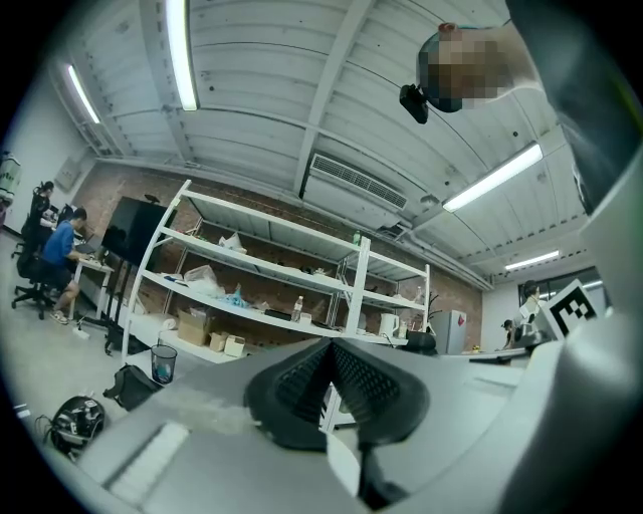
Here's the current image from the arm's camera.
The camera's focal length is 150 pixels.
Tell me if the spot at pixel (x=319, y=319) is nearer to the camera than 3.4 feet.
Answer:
Nope.
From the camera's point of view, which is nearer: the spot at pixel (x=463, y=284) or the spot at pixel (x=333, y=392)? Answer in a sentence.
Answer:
The spot at pixel (x=333, y=392) is closest.
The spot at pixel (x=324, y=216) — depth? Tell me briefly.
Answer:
About 7.0 feet from the camera.
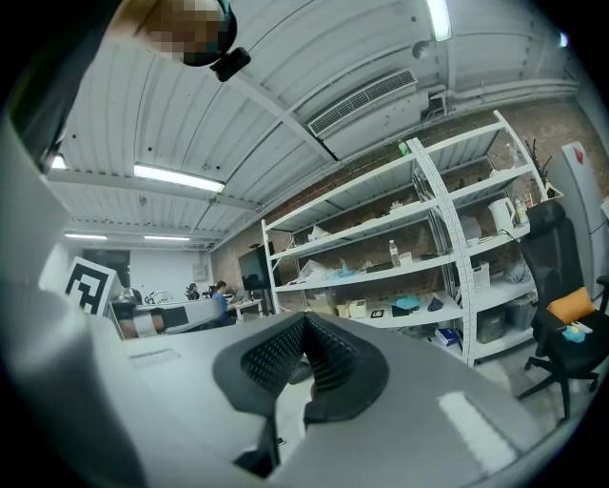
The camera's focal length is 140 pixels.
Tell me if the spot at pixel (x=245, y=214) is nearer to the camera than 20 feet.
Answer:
Yep.
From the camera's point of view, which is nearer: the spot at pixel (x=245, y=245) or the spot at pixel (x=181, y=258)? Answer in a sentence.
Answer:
The spot at pixel (x=245, y=245) is closest.
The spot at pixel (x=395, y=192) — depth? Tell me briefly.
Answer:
About 4.7 feet from the camera.
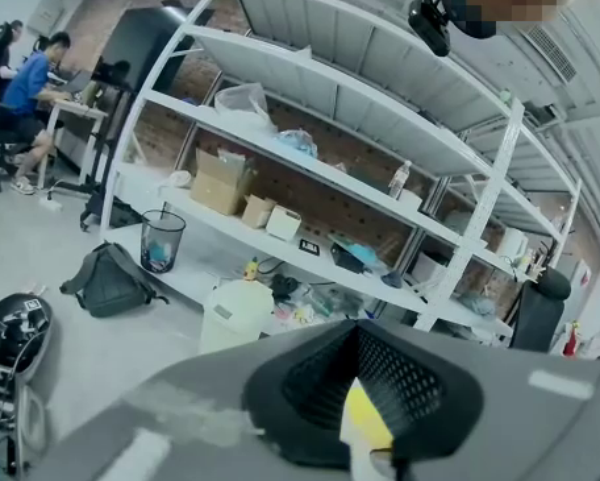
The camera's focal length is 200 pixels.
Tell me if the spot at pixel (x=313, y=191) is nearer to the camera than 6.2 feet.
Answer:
Yep.
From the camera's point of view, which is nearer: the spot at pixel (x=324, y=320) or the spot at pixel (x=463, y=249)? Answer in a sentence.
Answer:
The spot at pixel (x=463, y=249) is closest.
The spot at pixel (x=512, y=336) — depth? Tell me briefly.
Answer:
About 2.1 feet from the camera.
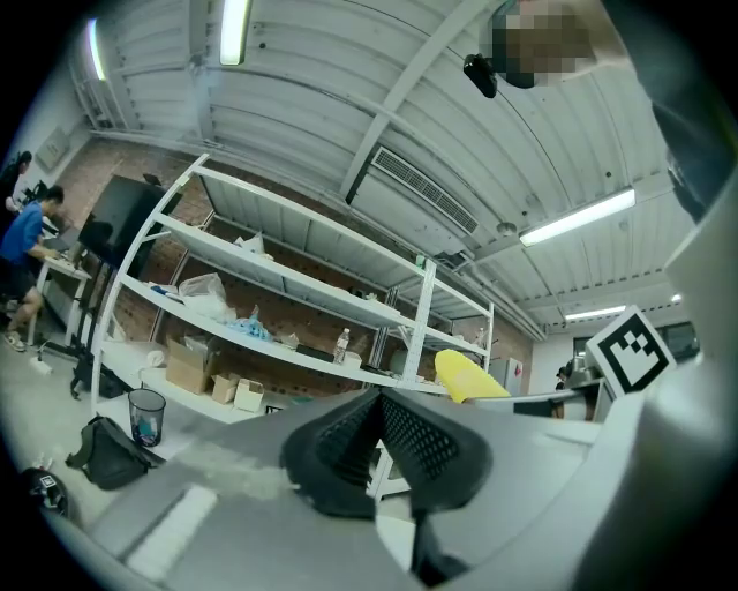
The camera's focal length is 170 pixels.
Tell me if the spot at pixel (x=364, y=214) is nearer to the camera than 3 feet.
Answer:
Nope.
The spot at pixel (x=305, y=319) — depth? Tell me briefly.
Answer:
About 4.7 feet from the camera.
